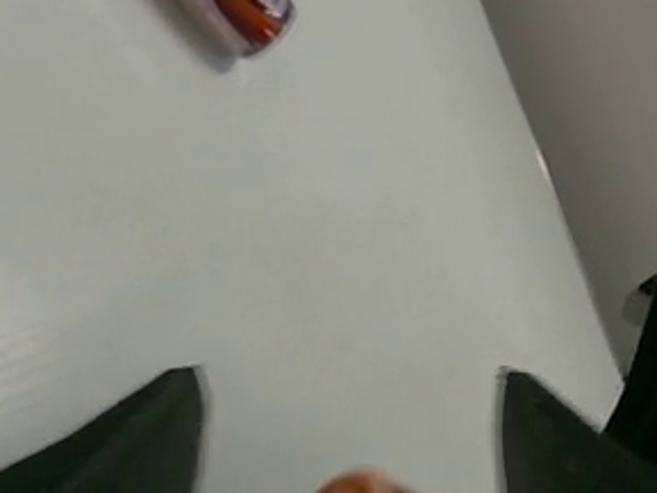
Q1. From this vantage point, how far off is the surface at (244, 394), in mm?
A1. 437 millimeters

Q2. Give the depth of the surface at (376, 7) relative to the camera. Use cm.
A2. 66.9 centimeters

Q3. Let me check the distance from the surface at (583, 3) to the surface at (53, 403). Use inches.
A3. 27.1 inches

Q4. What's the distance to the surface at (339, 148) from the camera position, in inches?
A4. 22.4 inches

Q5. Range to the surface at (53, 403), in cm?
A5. 35.7 centimeters

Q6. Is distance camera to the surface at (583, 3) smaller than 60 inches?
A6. Yes

